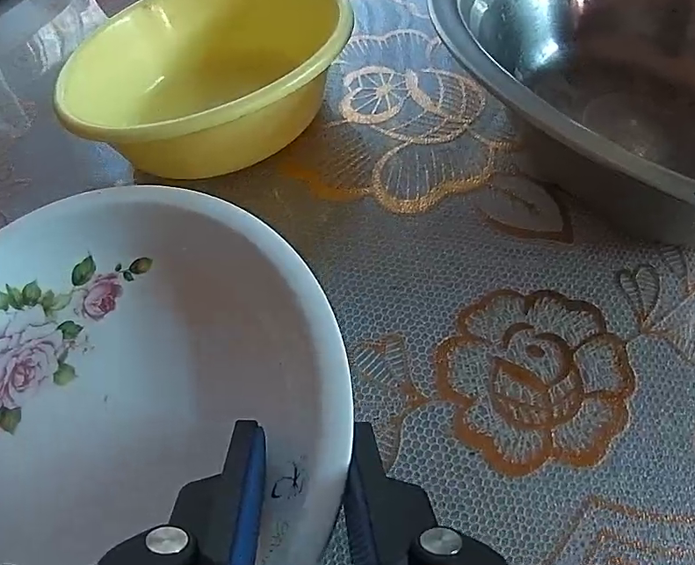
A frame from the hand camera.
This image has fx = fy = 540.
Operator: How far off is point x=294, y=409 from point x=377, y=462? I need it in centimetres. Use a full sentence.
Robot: Between point x=377, y=462 and point x=294, y=409, the distance is 3.4cm.
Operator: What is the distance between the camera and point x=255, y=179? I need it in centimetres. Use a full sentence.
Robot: Measured from the camera, point x=255, y=179 is 19.1cm away.
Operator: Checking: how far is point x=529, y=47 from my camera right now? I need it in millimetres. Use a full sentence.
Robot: Point x=529, y=47 lies at roughly 193mm from the camera.
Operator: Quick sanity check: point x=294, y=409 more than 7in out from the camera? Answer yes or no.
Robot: No
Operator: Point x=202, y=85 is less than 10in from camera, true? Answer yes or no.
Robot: Yes
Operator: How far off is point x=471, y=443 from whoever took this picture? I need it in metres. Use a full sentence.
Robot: The distance from the camera to point x=471, y=443 is 0.132m.
